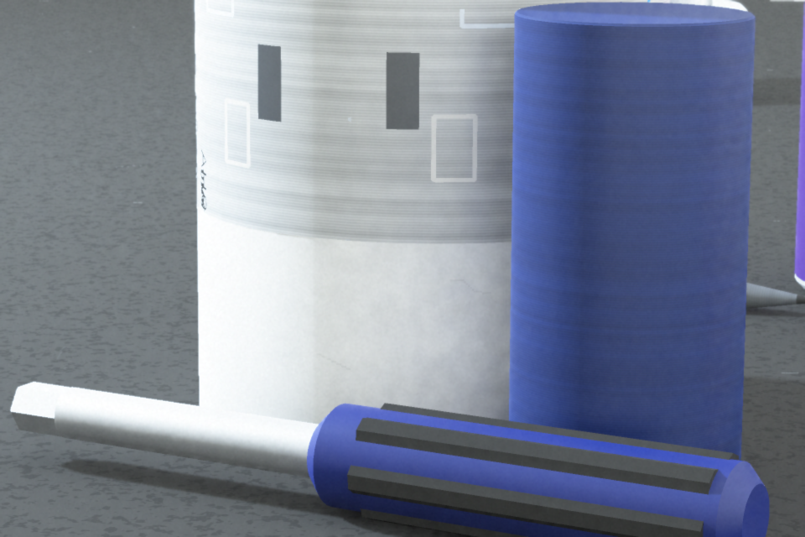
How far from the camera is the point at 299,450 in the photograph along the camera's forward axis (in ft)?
1.366

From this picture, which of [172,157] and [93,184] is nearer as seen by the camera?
[93,184]

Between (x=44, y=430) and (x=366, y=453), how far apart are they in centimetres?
6.9

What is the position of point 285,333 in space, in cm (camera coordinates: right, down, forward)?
(-2.1, 1.2, 44.9)

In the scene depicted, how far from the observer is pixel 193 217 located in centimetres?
69.1

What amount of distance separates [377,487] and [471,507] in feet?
0.055

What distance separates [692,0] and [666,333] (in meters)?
0.538

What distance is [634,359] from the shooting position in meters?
0.405

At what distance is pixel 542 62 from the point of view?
0.404 meters

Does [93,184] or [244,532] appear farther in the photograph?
[93,184]

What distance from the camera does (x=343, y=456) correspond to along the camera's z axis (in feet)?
1.337

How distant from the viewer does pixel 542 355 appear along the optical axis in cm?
41.2

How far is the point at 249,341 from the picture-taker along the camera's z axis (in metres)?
0.455

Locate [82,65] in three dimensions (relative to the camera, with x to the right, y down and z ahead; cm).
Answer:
(-13.2, -8.4, 104.4)

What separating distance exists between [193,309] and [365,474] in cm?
17.6

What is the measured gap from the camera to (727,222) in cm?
40.8

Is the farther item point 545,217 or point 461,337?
point 461,337
